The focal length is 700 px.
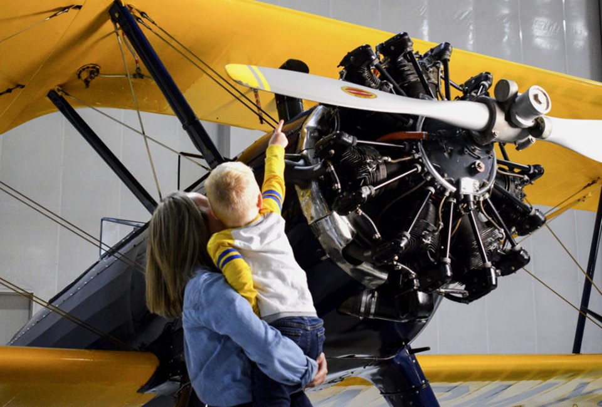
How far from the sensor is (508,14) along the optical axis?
31.3 feet

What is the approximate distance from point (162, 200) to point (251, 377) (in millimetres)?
497

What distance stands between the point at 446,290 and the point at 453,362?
162 cm

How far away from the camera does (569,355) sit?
416 cm

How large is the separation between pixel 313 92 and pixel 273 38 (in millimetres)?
1686

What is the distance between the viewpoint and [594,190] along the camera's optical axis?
5406mm

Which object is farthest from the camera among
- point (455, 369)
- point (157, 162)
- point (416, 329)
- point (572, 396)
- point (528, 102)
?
point (157, 162)

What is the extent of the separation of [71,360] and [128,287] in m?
0.38

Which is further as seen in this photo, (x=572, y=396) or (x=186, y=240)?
(x=572, y=396)

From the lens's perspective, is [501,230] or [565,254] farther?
[565,254]

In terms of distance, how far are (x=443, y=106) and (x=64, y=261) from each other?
18.2ft

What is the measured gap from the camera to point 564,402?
4801 mm

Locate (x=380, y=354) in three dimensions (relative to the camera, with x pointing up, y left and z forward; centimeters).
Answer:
(-53, -28, 246)

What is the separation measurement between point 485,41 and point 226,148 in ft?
13.2

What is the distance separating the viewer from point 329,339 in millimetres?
2264

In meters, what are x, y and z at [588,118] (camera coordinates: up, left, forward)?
(0.55, -1.83, 4.47)

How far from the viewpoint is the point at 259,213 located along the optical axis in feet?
5.43

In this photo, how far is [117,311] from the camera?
2779 millimetres

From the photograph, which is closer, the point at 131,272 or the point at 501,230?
the point at 501,230

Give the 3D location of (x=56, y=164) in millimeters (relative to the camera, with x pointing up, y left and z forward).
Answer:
(385, 2404, 6891)

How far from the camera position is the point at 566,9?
32.9 ft

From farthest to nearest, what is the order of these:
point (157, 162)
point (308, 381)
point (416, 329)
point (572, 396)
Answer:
point (157, 162) → point (572, 396) → point (416, 329) → point (308, 381)

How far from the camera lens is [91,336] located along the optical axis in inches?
114
